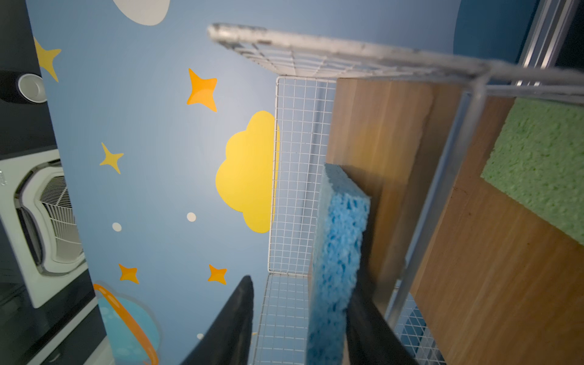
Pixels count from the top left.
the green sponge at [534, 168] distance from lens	151 mm
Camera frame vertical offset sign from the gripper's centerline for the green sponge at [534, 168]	up
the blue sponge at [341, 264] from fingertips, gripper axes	right by 18 mm, up by 26 mm, back by 11 mm
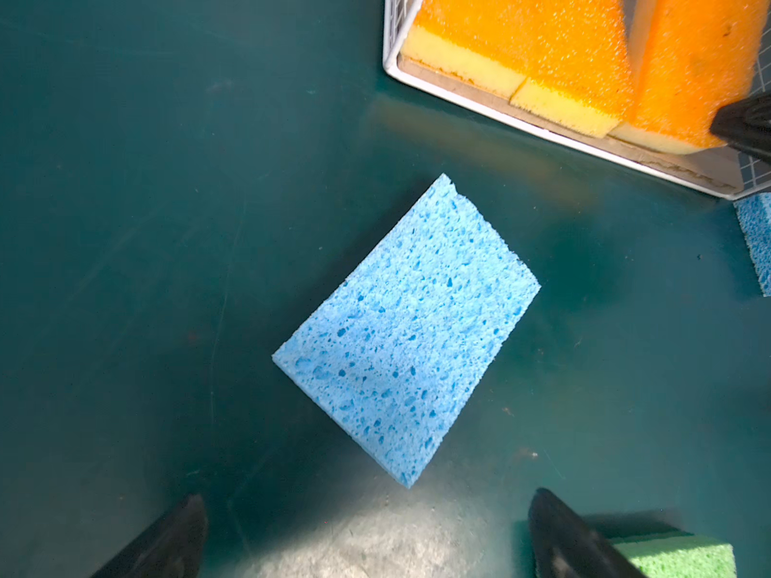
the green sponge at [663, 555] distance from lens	162 mm
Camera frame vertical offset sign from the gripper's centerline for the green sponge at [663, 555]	down
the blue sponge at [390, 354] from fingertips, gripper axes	right by 12 mm, up by 14 mm, forward by 56 mm
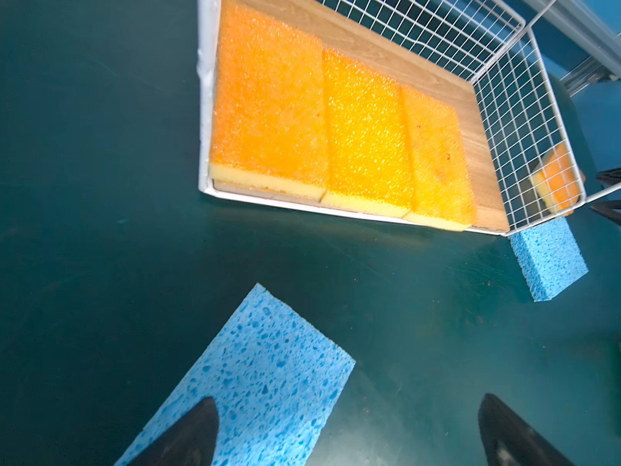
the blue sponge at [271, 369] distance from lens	142 mm
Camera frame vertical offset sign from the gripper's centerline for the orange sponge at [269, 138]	up
